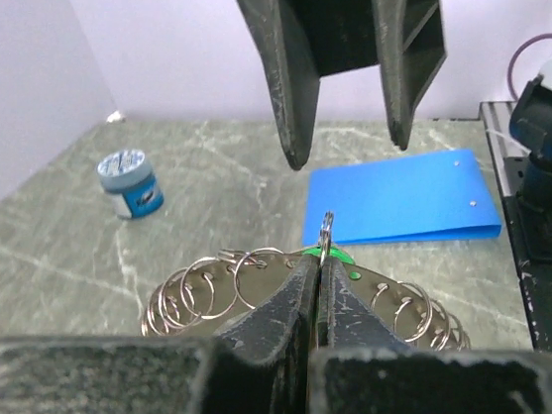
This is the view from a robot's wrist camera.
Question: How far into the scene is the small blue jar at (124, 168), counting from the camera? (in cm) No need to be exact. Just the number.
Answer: 53

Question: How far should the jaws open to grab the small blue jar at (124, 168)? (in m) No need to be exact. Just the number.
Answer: 0.06

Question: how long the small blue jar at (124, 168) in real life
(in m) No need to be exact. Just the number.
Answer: 0.09

